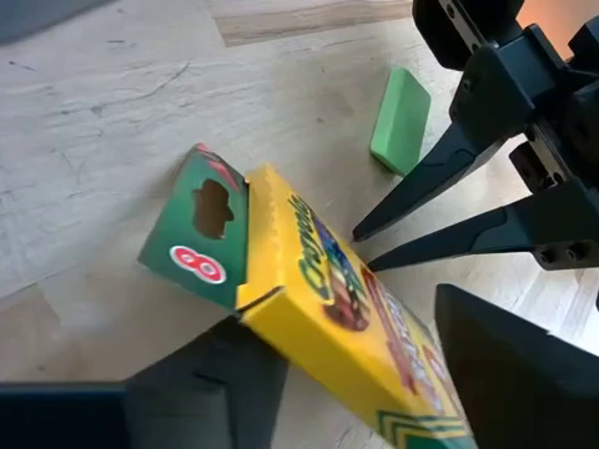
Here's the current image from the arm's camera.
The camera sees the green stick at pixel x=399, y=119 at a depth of 181 millimeters.
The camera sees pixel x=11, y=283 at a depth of 93 millimeters.
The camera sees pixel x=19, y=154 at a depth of 97 millimeters.
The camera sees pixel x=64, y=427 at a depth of 38 millimeters.
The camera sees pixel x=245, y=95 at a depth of 138 millimeters.
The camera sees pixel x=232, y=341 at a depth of 73 millimeters.
